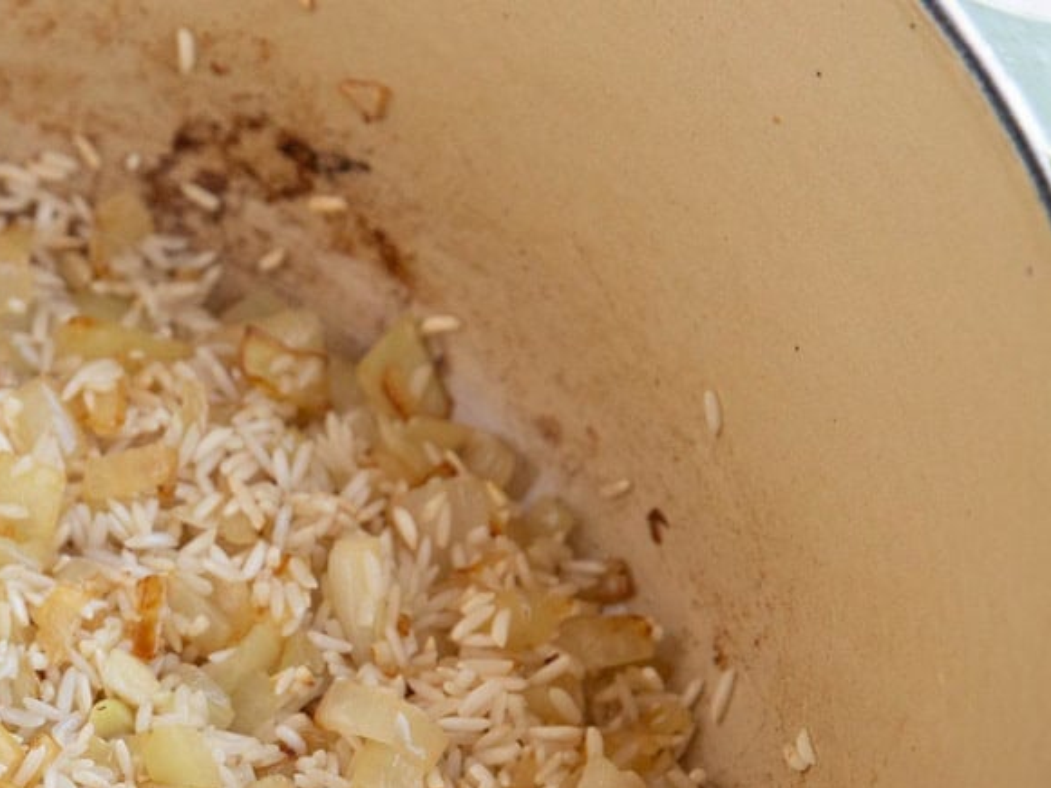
From where this photo was taken, how far away is the diced onion at pixel <382, 720>?
[A] 14 inches
[B] 10 inches
A
How far is the point at <0, 557> from the point at <438, 584>?
[A] 2 inches
[B] 6 inches
[C] 4 inches
A
I'd like the distance from the camera to the point at <0, 557>.
[A] 14 inches
[B] 24 inches
A
Estimate depth: the point at <438, 584>.
[A] 10 inches
[B] 15 inches
[C] 7 inches
B
Find out if the point at <415, 626> is farther than 30 inches from the camera
[A] No
[B] Yes
A
camera to the point at <717, 633> distance pls
[A] 14 inches
[B] 7 inches
A
